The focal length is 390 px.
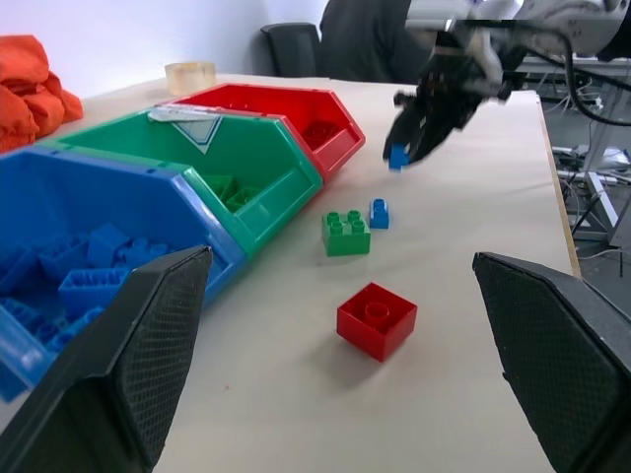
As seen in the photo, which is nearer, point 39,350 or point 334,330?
point 39,350

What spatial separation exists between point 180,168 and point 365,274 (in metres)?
0.14

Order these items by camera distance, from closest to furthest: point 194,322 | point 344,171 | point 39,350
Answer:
point 194,322, point 39,350, point 344,171

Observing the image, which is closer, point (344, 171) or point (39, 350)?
point (39, 350)

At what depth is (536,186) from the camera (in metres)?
0.38

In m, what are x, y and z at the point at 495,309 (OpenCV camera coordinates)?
(0.042, 0.017, 0.090)

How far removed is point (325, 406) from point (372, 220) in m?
0.17

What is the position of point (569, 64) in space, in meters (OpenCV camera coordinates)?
(0.212, -0.144, 0.318)

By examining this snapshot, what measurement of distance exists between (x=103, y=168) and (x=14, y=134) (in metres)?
0.35

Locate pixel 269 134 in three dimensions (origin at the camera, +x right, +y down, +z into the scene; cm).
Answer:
(-3.8, -8.7, 32.6)

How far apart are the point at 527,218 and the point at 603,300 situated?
295mm

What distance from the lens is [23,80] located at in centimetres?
48.8

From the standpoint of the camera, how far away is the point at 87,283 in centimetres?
21.7

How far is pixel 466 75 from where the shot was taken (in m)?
0.31

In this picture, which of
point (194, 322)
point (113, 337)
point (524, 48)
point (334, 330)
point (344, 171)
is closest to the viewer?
point (113, 337)

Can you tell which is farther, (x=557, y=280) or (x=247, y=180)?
(x=247, y=180)

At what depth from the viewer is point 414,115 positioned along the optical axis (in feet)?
1.15

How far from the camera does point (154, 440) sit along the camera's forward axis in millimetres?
68

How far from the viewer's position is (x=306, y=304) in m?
0.25

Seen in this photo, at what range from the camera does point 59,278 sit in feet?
0.84

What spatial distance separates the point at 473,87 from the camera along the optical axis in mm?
317

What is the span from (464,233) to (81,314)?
276 mm

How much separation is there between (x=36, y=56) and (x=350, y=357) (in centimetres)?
59.7
